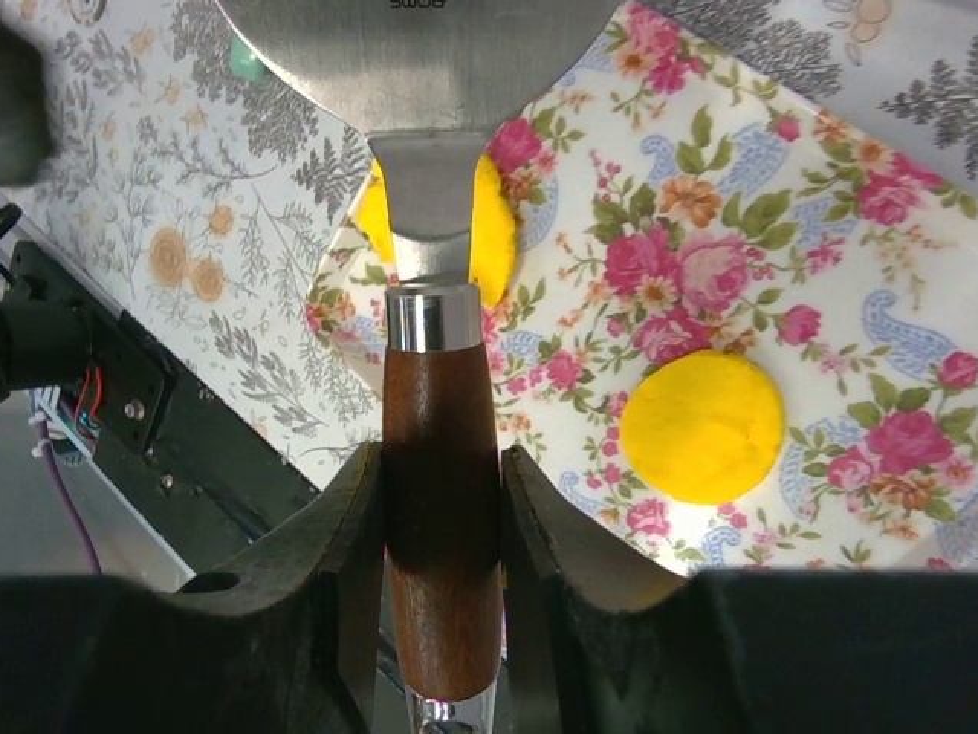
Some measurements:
[request] Supposing the image were spun a quarter turn four times, would the metal scraper at (x=425, y=69) lie to the left or right of the round yellow dumpling wrapper at (x=705, y=409)?
[reply] left
[request] Would pushing the round yellow dumpling wrapper at (x=705, y=409) toward the metal scraper at (x=425, y=69) send it rightward in this image?
[reply] no
[request] With scissors working up from the picture's bottom, which of the metal scraper at (x=425, y=69) or the brown wooden handle at (x=439, y=419) do they reach first?
[reply] the brown wooden handle
[request] Of the statements the metal scraper at (x=425, y=69) is nearer or the round yellow dumpling wrapper at (x=705, y=409) is nearer, regarding closeness to the lens, which one holds?
[reply] the metal scraper is nearer
